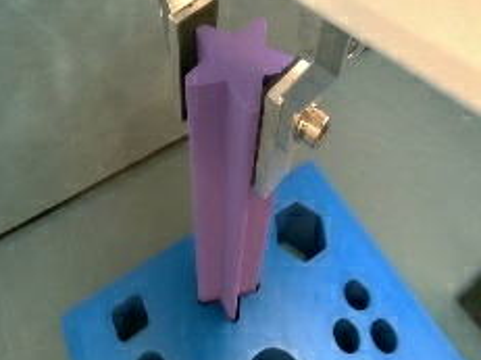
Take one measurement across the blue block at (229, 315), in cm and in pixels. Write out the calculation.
Actual size: about 26.3 cm
Edge pixels: (65, 315), (425, 315)
Size in the image = 425 - 65 = 360 px
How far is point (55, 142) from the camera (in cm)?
32.8
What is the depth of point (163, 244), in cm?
31.9
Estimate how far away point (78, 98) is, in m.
0.33
